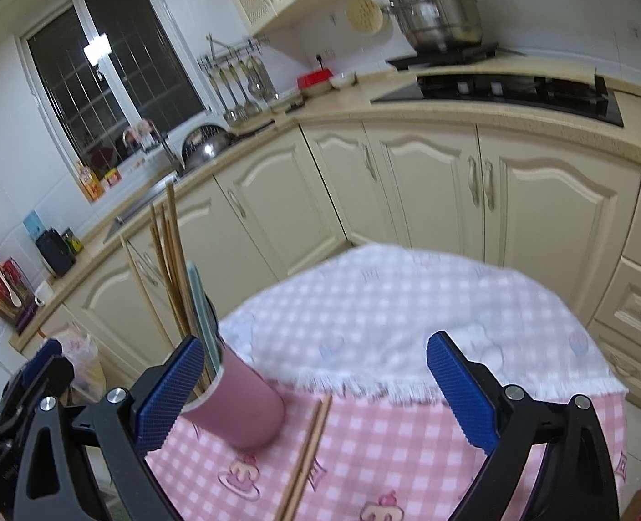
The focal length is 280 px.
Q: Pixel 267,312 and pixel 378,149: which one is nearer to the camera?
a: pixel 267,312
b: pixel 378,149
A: a: pixel 267,312
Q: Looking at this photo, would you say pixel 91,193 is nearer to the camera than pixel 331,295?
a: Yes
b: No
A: b: No
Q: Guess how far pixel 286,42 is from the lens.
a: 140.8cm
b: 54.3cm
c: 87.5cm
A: a: 140.8cm
